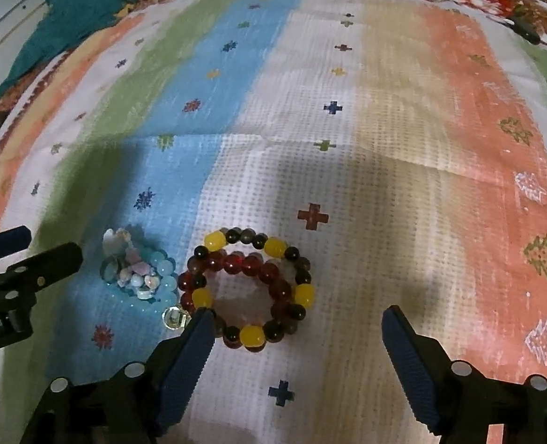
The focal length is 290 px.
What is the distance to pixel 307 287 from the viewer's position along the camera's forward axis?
0.164 metres

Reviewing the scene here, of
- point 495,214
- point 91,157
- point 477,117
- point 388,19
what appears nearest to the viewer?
point 495,214

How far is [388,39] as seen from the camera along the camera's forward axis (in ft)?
0.944

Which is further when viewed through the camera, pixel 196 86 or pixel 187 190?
pixel 196 86

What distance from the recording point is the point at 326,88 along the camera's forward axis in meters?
0.250

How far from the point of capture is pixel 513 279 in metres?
0.149

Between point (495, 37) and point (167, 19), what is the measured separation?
0.568 meters

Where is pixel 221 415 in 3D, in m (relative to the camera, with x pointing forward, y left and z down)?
(0.146, 0.035, 0.117)

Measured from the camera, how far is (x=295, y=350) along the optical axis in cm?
15.7

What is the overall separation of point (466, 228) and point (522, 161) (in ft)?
0.369

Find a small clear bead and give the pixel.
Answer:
(174, 317)

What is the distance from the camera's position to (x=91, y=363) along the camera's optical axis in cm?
17.1

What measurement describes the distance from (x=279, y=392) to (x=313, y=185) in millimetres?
138

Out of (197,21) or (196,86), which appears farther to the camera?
(197,21)

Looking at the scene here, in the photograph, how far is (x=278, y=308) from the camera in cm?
16.4

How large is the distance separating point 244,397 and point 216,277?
3.14 inches

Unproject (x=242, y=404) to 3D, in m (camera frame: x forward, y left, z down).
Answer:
(0.148, 0.021, 0.109)

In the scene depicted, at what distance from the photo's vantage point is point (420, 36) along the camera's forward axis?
11.41 inches

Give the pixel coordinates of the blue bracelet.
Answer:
(140, 275)
